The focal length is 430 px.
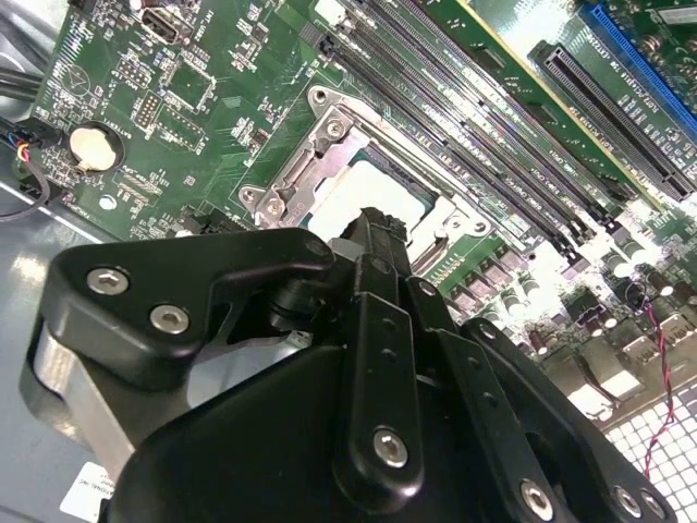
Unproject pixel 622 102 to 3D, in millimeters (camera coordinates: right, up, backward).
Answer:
(111, 63, -173)

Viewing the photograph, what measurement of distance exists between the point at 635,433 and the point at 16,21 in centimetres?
33.9

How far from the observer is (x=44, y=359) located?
0.233ft

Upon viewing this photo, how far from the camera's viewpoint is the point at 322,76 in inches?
6.83

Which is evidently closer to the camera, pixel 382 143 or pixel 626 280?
pixel 382 143

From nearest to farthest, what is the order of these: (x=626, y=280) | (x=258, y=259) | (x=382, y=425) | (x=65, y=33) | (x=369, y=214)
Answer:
1. (x=382, y=425)
2. (x=258, y=259)
3. (x=369, y=214)
4. (x=65, y=33)
5. (x=626, y=280)

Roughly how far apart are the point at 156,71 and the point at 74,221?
8.7cm

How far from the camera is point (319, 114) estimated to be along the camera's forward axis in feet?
0.59

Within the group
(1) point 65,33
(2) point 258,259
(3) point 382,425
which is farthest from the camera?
(1) point 65,33

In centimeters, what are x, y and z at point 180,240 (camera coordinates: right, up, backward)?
(-3.4, 0.4, -8.8)

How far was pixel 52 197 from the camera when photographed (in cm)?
20.7

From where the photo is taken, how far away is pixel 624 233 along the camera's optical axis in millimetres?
182

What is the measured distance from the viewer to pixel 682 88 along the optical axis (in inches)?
6.00

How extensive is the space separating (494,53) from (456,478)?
0.434 feet

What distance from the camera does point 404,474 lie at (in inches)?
2.37

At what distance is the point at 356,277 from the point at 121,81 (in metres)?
0.14

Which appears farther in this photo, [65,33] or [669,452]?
[669,452]

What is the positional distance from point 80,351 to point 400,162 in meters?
0.15

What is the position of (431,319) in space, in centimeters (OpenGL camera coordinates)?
(2.2, -1.5, -11.0)

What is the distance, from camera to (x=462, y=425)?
79 millimetres

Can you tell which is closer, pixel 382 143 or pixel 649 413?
pixel 382 143

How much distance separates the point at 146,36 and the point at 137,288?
0.14 meters

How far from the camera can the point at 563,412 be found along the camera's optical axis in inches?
3.74
